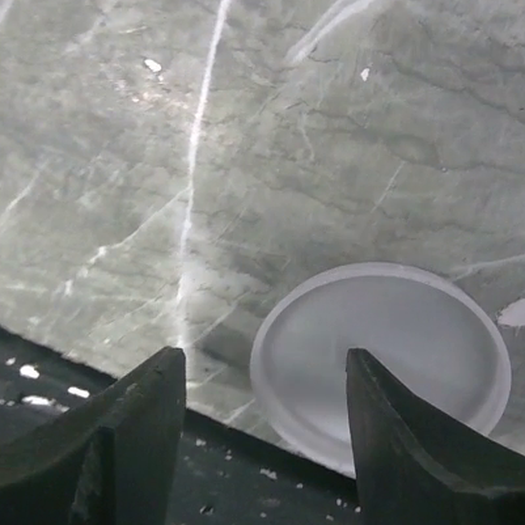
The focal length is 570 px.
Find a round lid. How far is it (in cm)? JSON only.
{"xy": [382, 308], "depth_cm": 14.5}
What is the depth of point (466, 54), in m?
0.114
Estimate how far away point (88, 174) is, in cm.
14.0
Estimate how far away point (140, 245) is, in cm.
14.7
